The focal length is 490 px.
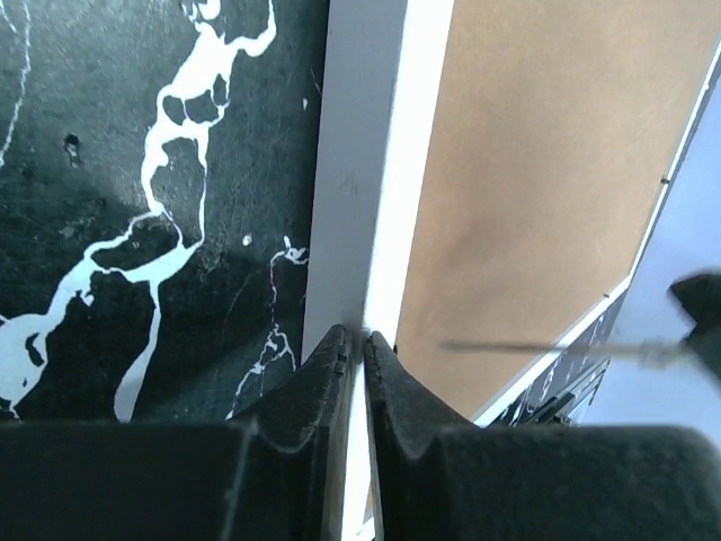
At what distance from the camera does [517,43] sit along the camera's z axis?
0.166 meters

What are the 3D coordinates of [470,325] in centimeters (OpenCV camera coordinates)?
(5.0, 2.5, 22.3)

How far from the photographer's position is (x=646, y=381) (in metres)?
0.758

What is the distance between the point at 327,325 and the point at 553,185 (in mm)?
145

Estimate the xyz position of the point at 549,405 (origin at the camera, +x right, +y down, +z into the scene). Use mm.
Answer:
(220, 157, 563)

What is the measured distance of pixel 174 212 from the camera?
4.40 inches

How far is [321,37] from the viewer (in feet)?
0.409

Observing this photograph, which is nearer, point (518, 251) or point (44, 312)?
point (44, 312)

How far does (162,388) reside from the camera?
128 millimetres

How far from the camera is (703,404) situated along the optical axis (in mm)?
708

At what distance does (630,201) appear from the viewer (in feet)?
1.216

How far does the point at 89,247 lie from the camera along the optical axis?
0.328 feet

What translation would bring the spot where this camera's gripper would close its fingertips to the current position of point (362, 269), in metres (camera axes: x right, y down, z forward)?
(0.002, -0.019, -0.012)

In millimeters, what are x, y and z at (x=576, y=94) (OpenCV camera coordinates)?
(98, -80, 219)

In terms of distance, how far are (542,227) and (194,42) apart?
0.195 metres

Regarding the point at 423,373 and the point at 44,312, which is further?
the point at 423,373

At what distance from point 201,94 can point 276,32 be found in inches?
0.96

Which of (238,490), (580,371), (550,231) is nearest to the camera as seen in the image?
(238,490)

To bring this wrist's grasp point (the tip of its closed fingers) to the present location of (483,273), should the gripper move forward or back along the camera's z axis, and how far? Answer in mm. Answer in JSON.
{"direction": "forward", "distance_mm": 64}

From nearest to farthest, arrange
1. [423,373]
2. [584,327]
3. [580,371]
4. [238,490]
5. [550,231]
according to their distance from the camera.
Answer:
[238,490]
[423,373]
[550,231]
[584,327]
[580,371]

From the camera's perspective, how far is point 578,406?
73.1cm

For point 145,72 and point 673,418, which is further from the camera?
point 673,418

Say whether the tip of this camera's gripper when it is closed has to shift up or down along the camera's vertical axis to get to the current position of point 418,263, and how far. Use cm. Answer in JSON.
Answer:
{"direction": "up", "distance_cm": 2.2}

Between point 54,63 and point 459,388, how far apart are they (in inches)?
8.17

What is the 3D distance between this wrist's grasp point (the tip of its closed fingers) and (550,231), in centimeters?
15.4

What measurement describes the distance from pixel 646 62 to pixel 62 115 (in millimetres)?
303
